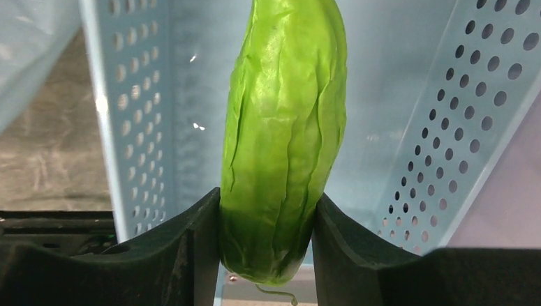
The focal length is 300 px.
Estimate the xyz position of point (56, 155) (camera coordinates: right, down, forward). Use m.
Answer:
(-0.175, 0.002, 0.251)

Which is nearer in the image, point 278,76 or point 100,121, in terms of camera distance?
point 278,76

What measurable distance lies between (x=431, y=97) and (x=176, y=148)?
0.20 meters

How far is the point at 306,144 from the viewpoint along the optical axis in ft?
0.33

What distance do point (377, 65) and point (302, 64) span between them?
149mm

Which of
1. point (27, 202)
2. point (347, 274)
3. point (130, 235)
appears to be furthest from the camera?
point (27, 202)

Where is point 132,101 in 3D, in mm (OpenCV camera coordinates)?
(-74, -28, 165)

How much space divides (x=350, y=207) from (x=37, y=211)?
28.8cm

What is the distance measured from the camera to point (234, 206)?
0.11 metres

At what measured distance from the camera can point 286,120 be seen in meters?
0.10

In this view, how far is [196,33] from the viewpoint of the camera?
203mm

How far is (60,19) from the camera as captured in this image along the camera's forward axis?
20.1 centimetres

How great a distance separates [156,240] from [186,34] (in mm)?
161

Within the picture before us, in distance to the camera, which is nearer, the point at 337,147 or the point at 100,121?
the point at 337,147

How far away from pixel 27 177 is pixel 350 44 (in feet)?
0.93

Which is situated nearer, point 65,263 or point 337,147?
point 65,263

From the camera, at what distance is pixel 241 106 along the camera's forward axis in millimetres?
98

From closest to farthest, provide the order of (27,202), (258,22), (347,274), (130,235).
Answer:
(347,274), (258,22), (130,235), (27,202)

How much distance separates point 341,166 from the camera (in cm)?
25.9

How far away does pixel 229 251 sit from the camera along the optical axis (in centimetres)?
12.2

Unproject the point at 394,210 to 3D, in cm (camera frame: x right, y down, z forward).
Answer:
(10.5, 4.9, 25.3)

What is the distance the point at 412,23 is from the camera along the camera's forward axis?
20.3 centimetres

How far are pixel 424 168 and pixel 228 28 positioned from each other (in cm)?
17.1
